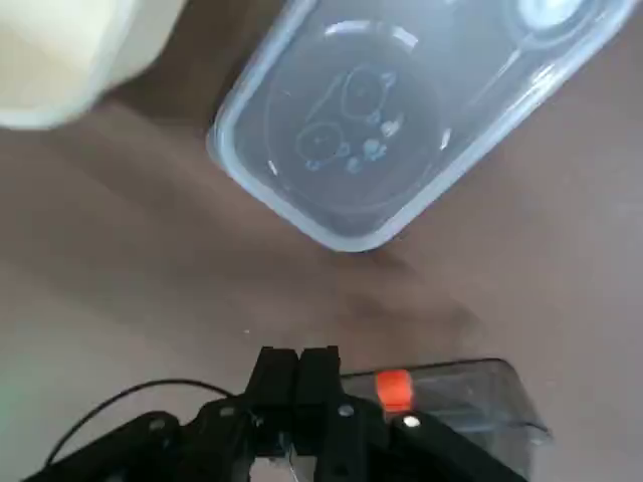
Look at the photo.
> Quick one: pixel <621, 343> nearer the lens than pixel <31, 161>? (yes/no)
no
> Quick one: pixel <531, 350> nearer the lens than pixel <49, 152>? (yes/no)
no
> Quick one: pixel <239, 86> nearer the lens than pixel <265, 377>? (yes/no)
no
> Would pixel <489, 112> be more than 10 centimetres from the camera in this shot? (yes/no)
yes
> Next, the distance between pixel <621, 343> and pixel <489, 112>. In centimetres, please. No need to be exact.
20 centimetres
